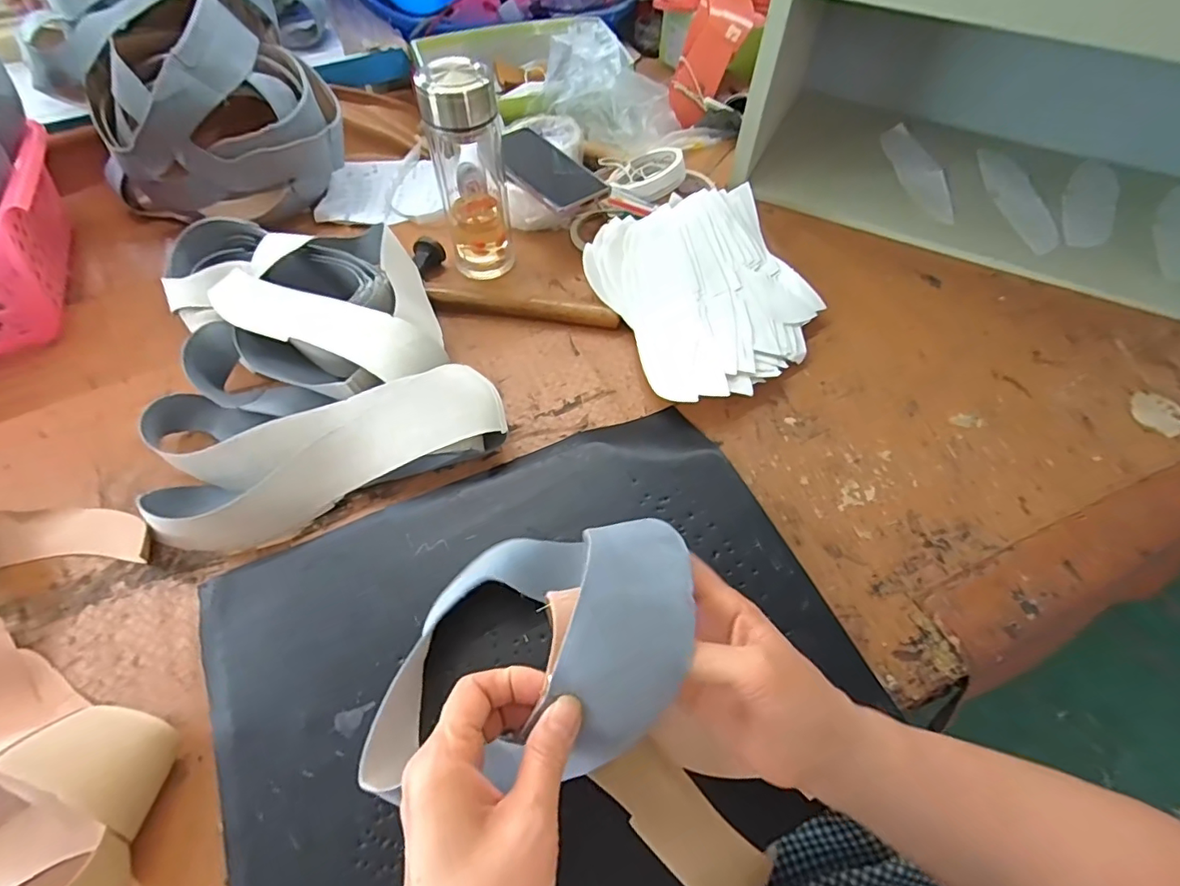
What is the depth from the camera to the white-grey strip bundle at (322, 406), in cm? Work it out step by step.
Edges: (140, 418), (507, 420)
Physical size across the line of sight ≈ 34.6 cm
Apparent size = √((507 - 140)² + (420 - 418)²) = 367 px
Focal length ≈ 550 px
Depth = focal length × physical size / apparent size = 550 × 34.6 / 367 = 51.9 cm
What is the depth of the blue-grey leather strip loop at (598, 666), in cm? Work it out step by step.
Edges: (402, 660), (692, 660)
Physical size across the line of sight ≈ 17.2 cm
Apparent size = 692 - 402 = 290 px
Depth = focal length × physical size / apparent size = 550 × 17.2 / 290 = 32.6 cm
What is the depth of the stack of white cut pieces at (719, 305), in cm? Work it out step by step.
Edges: (656, 208), (761, 383)
Physical size across the line of sight ≈ 21.9 cm
Apparent size = √((761 - 656)² + (383 - 208)²) = 204 px
Depth = focal length × physical size / apparent size = 550 × 21.9 / 204 = 59.0 cm
